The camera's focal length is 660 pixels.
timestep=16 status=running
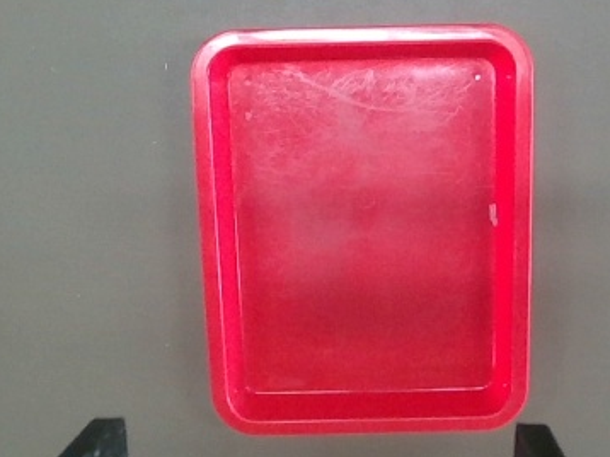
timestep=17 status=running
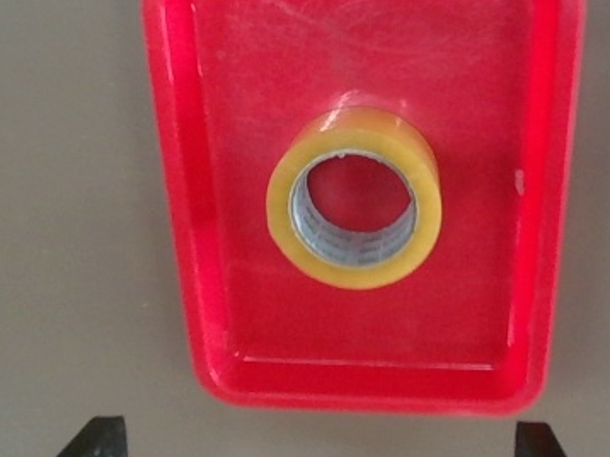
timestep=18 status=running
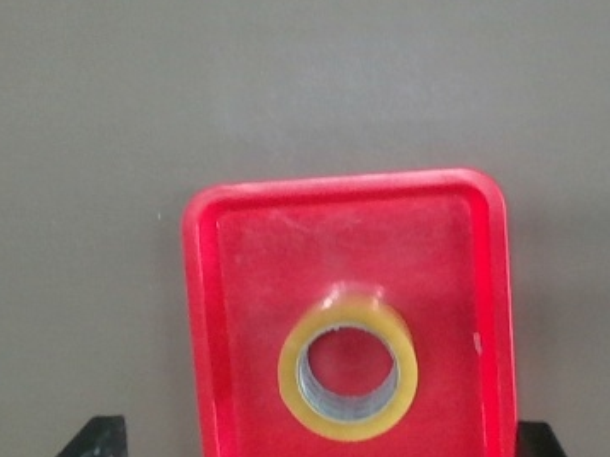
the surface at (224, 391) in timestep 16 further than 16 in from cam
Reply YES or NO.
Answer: YES
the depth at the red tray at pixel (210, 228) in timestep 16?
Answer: Estimated at 21.3 in.
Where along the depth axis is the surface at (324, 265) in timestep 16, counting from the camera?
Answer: 22.3 in or so.
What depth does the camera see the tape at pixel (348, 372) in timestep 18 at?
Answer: It's roughly 23.0 in from the lens.
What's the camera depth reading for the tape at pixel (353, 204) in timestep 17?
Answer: That's 18.6 in.
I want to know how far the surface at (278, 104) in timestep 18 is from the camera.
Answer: Roughly 22.2 in.
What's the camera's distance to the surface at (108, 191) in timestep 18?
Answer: About 23.3 in from the camera.
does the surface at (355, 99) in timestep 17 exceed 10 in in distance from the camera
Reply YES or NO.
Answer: YES
